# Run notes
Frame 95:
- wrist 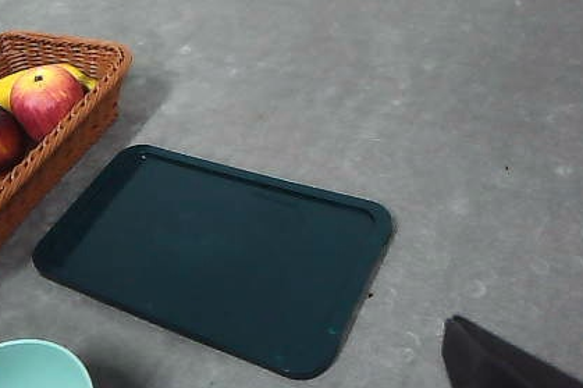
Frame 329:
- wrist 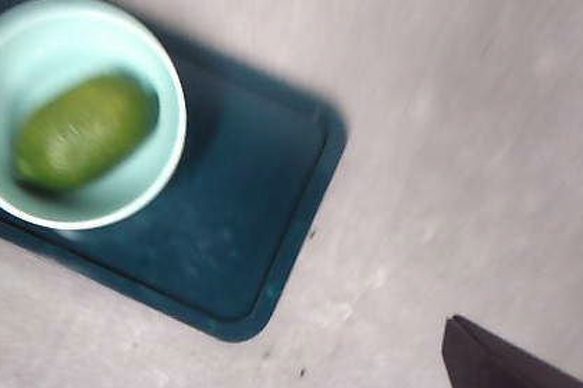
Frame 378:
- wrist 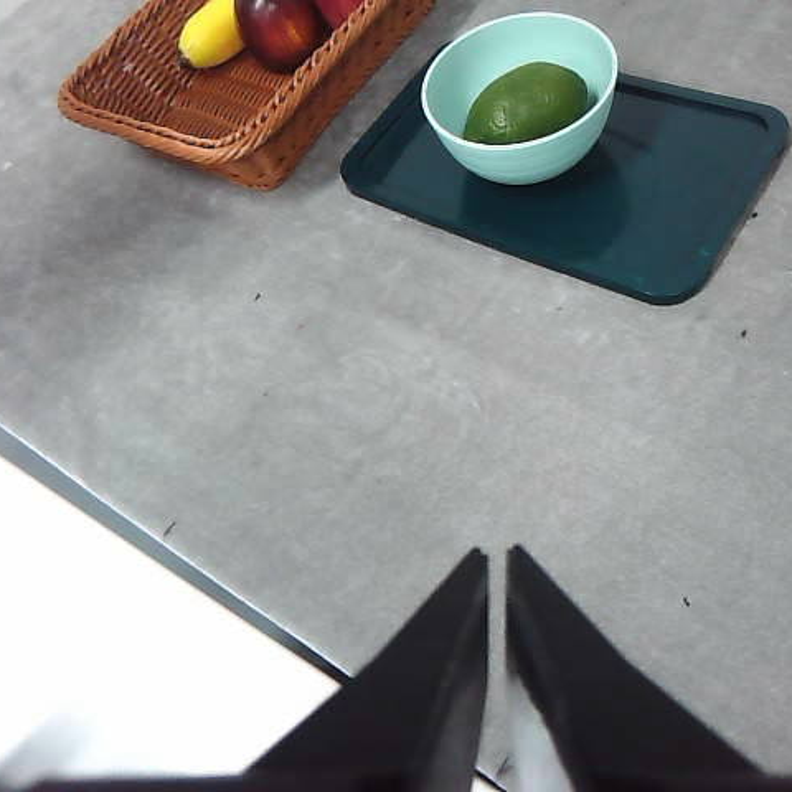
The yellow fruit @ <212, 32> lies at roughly 55.9 centimetres from the camera.
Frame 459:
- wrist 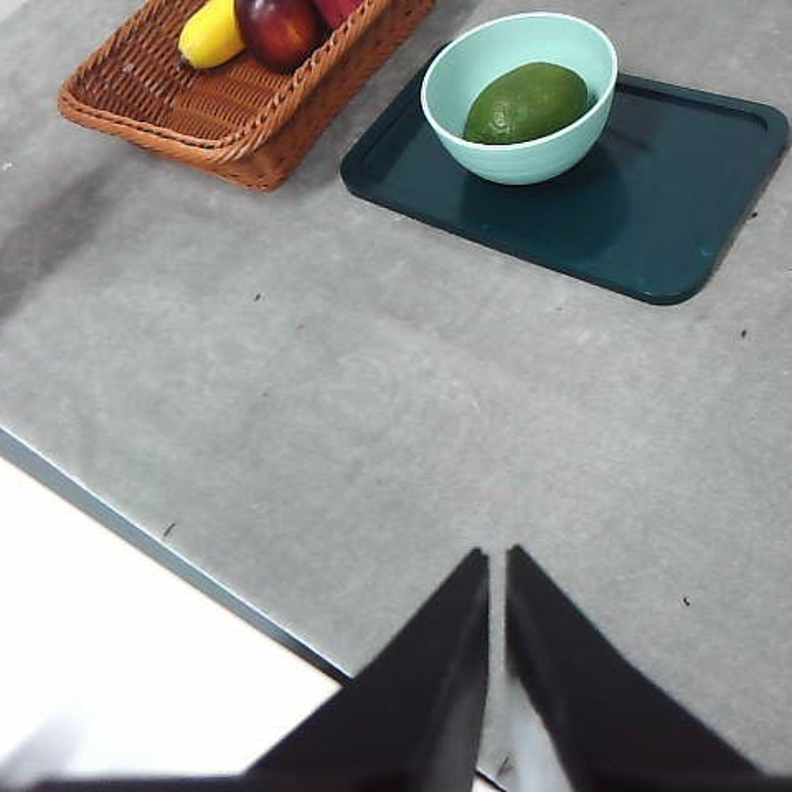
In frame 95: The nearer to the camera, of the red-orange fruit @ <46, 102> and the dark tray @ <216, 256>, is the dark tray.
